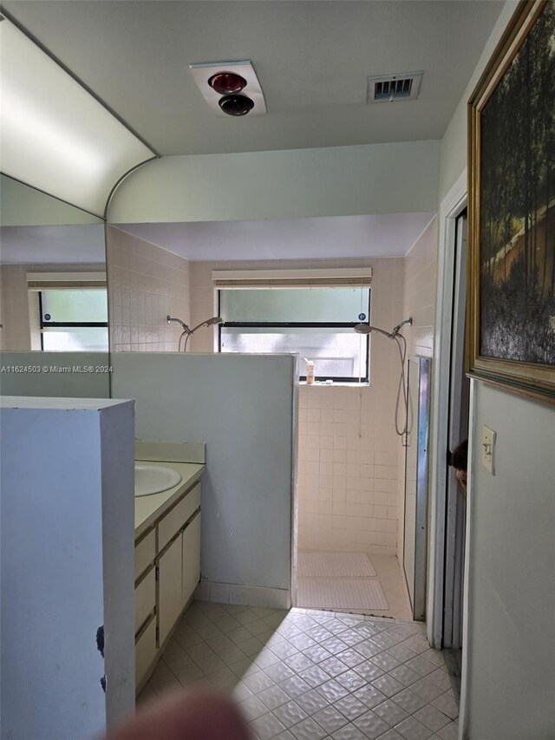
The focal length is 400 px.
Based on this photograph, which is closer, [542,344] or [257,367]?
[542,344]

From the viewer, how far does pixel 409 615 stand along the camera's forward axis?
2.27m

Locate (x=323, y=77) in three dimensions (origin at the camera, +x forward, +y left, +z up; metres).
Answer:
(1.45, -0.17, 1.06)

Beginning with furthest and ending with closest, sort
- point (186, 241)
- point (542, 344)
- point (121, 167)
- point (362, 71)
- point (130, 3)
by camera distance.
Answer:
point (186, 241) > point (121, 167) > point (362, 71) > point (130, 3) > point (542, 344)

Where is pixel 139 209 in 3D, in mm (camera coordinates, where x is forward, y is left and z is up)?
(2246, 782, 907)

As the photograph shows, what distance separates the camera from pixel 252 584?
2240 millimetres

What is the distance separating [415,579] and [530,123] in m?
2.14

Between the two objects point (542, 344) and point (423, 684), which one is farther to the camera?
point (423, 684)

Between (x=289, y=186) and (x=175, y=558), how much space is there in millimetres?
1933

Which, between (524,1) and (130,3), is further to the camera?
(130,3)

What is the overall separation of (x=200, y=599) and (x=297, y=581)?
721mm

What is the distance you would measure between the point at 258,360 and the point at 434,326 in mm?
910

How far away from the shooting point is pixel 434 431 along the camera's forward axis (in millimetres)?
1924

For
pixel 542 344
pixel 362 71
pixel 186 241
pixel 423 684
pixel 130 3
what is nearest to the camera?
pixel 542 344

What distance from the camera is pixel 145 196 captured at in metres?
2.23

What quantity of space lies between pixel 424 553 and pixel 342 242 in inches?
76.0

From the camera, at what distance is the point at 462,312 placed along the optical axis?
179cm

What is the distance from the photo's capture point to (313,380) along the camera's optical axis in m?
3.38

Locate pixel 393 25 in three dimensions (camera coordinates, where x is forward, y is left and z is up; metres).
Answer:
(1.20, -0.35, 1.04)

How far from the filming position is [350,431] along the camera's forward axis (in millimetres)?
3307

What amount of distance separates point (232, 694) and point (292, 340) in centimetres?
245

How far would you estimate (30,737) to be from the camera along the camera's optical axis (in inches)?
37.6

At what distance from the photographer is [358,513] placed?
330 centimetres
